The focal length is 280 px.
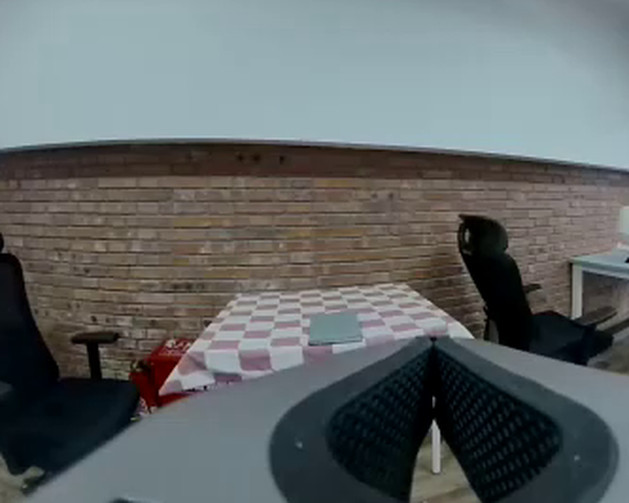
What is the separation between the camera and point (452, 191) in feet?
4.53

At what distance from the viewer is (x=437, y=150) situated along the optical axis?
1242 millimetres

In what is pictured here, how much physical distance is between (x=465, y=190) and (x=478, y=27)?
998mm

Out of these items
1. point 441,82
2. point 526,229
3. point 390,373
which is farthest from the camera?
point 526,229

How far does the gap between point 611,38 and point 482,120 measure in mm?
1832

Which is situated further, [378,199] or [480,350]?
[378,199]

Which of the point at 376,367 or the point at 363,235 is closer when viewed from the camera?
the point at 376,367

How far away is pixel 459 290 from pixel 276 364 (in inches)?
42.58

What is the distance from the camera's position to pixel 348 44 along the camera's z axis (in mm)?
1159

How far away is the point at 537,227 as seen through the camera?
140.2 centimetres

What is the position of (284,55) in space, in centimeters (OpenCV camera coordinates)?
(-19.6, -86.6, 117.1)

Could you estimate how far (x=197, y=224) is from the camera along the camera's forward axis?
1.40 metres

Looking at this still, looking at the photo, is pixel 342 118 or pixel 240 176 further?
pixel 240 176

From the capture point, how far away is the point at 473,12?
43.66 inches

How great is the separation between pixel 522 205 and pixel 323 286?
1.25 meters

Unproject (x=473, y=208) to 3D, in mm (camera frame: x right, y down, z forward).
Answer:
(858, -219, 1390)

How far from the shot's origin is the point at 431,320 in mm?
889

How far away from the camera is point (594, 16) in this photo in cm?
104.3

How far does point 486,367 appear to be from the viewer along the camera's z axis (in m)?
0.08

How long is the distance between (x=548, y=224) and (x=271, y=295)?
1691 millimetres

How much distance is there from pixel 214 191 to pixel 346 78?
0.81m

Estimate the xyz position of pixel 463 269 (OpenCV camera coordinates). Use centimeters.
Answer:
(79.8, 12.3, 143.0)

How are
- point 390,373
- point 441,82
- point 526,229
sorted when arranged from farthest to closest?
point 526,229, point 441,82, point 390,373
